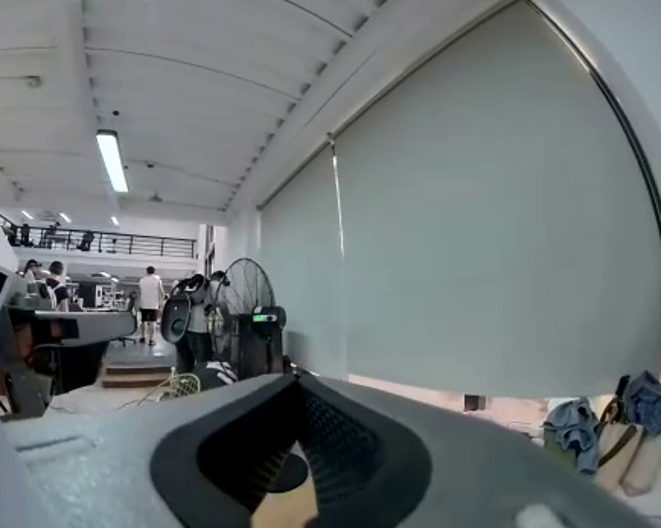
Pixel (270, 270) — depth, in m? Use a full sentence. Answer: Measured from the camera, pixel (270, 270) is 2.66m away.
What is the depth value of pixel (291, 157), in m? Use a full sentence. Answer: Pixel (291, 157) lies at roughly 2.13m from the camera.
distance from camera to pixel (119, 375), in m? Use a full sentence. Answer: The depth of pixel (119, 375) is 2.18m.
For this image, is the camera closer to pixel (142, 92) or not, when compared with pixel (178, 143)? Answer yes or no. Answer: Yes
What is the distance between the camera and pixel (262, 247), in m? Use a full sentence. Answer: The distance from the camera to pixel (262, 247) is 2.89m.
Pixel (256, 227) is how far from the camera, in m? Use a full sentence. Answer: The range from the camera to pixel (256, 227) is 3.02m.
